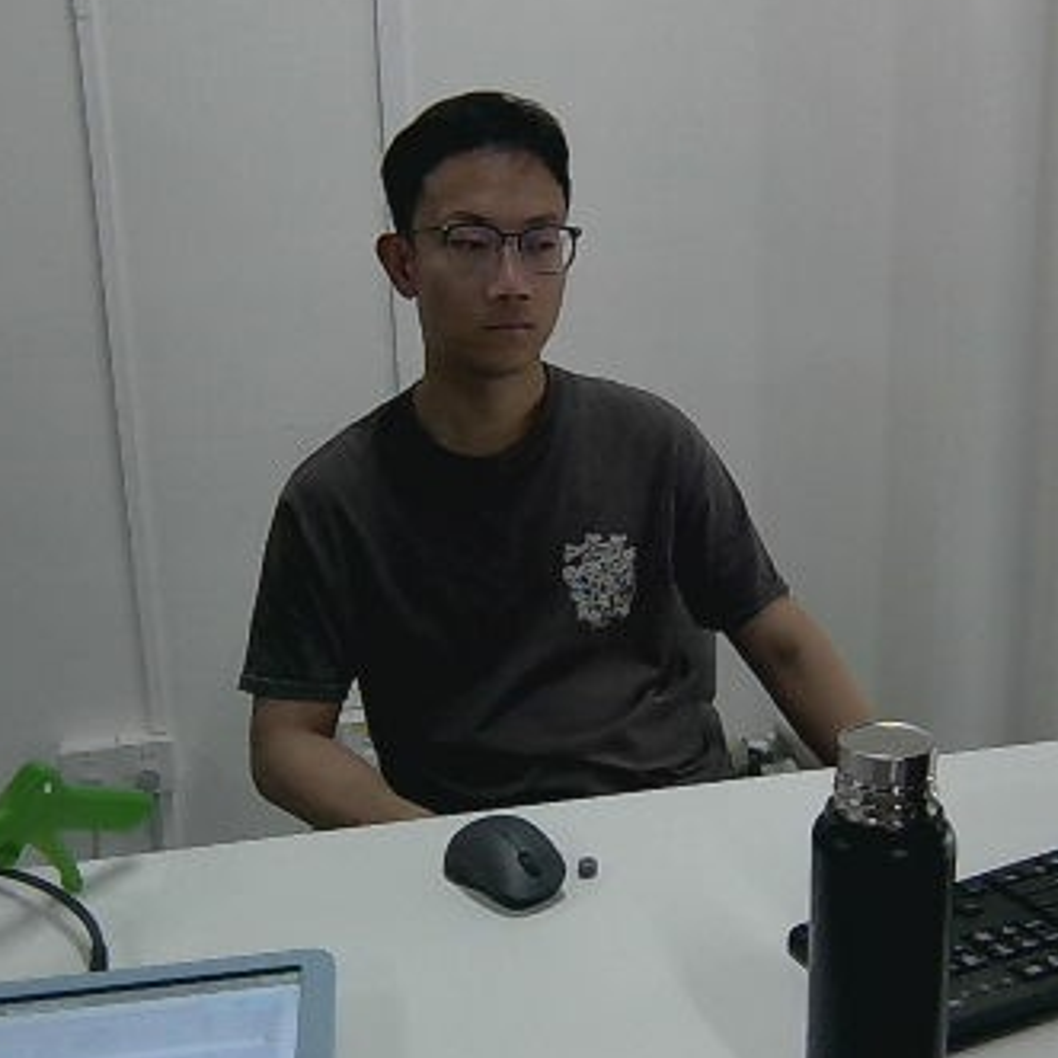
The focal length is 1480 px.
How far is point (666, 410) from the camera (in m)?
1.538
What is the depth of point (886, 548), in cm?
257.6
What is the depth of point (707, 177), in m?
2.341
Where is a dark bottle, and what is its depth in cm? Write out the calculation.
Position in the image: (883, 845)
Edge pixels: (809, 940), (946, 945)
Span in the image = √((946 − 809)² + (945 − 940)²) = 137 px
Real span ≈ 6.7 cm
Distance from the camera = focal length × real span / span in the image = 1480 × 6.7 / 137 = 72.4 cm
